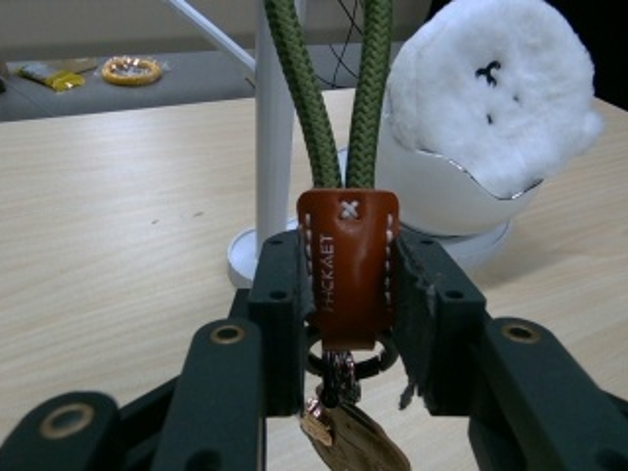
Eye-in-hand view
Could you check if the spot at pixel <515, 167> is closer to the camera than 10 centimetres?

no

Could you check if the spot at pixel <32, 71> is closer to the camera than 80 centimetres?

no

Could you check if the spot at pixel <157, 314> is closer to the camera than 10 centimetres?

no

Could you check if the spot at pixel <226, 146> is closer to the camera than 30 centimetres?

no

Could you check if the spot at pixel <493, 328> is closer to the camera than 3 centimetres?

no

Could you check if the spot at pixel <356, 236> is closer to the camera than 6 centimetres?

no

